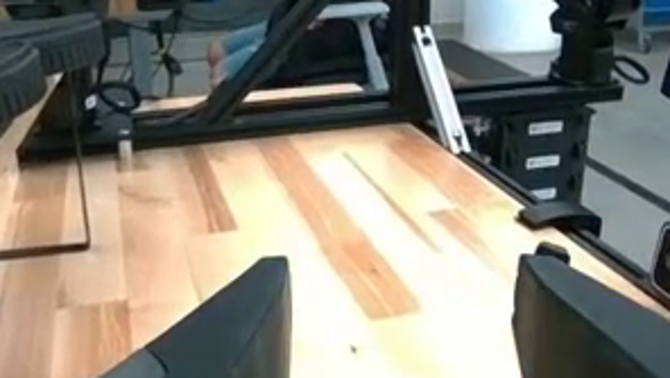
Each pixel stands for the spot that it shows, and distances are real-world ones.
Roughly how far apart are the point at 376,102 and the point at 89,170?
32.9 cm

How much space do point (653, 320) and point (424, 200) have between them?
548 millimetres

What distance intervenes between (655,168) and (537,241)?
9.688 ft

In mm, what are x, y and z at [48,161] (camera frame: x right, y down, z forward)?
(-282, -27, 721)

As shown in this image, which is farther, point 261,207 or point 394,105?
point 394,105

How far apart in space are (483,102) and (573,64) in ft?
0.448

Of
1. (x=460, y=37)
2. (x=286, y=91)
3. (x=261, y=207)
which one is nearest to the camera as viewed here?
(x=261, y=207)

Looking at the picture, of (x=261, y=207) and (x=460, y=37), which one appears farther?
(x=460, y=37)

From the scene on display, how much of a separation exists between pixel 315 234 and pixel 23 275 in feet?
0.691

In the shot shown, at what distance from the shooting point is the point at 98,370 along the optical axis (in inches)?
16.18

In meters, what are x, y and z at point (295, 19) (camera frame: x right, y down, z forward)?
(-0.042, -0.179, 0.769)

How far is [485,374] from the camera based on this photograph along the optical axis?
1.318 feet

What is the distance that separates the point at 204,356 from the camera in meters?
0.073

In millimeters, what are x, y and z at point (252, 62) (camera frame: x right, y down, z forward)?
(-88, -135, 779)

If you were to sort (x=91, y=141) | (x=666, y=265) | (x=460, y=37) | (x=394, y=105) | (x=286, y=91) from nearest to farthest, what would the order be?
(x=666, y=265)
(x=91, y=141)
(x=394, y=105)
(x=286, y=91)
(x=460, y=37)

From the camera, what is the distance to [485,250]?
0.540 metres

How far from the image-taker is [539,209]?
1.930ft

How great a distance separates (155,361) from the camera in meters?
0.073

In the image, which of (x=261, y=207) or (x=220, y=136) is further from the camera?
(x=220, y=136)

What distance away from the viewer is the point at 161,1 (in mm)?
572

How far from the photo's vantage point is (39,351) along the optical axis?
16.84 inches

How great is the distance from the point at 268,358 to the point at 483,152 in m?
0.822

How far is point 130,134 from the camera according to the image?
0.736 meters
